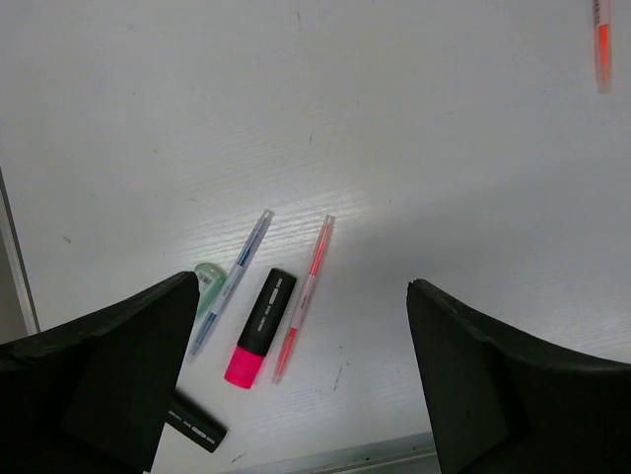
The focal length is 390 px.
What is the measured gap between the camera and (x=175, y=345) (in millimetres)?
128

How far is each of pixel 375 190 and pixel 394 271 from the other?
0.234ft

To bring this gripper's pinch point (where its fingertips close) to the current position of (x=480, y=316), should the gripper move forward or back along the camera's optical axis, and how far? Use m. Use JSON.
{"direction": "back", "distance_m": 0.048}

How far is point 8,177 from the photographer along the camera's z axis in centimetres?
35.9

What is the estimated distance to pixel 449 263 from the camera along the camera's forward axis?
32.9cm

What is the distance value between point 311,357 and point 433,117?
9.16 inches

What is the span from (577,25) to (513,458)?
1.229ft

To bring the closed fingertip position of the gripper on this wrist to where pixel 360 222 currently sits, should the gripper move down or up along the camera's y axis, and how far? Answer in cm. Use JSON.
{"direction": "up", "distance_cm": 3.2}

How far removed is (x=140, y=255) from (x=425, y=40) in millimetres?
313

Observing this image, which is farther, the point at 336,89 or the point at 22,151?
the point at 22,151

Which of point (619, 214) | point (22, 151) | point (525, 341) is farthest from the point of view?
point (22, 151)

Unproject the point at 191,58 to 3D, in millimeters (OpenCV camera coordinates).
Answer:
(-111, -162, 344)

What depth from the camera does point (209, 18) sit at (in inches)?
13.46

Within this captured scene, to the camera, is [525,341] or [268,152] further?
[268,152]

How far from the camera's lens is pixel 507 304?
32.6 centimetres

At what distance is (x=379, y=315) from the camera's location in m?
0.34

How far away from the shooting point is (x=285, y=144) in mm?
338

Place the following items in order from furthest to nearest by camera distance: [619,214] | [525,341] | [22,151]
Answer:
[22,151] > [619,214] > [525,341]

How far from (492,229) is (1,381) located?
33.4cm

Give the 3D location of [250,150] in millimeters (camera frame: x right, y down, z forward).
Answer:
(-57, -79, 341)

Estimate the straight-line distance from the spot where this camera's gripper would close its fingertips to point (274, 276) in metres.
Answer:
0.18

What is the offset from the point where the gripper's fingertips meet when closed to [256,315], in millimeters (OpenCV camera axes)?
(-44, 47, 180)

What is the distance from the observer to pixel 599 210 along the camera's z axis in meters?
0.32

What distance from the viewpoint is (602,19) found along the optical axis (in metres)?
0.32

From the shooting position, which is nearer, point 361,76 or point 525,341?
point 525,341

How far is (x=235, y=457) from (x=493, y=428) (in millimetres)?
331

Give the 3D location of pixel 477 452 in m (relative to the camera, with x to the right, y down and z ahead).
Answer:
(0.036, 0.046, 0.084)
